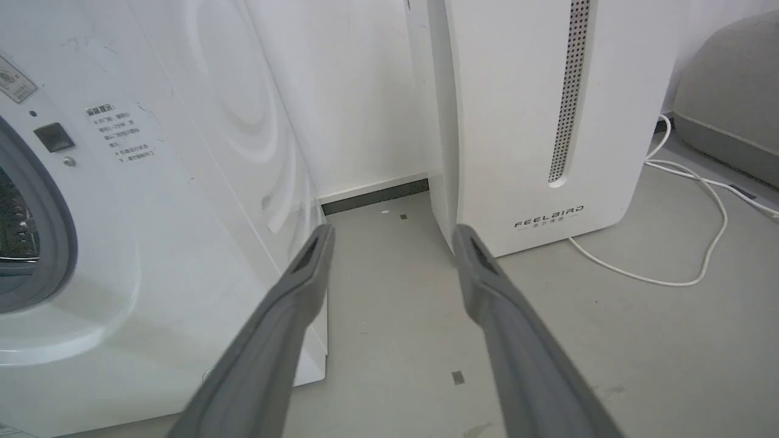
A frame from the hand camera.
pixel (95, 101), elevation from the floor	50cm
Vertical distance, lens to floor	52cm
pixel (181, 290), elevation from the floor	30cm
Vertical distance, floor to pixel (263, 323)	46cm
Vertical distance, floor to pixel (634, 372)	0cm
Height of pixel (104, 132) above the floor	48cm
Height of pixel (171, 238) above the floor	37cm
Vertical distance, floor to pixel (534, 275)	0cm
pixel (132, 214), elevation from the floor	41cm
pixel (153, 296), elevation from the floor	31cm
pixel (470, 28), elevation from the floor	46cm
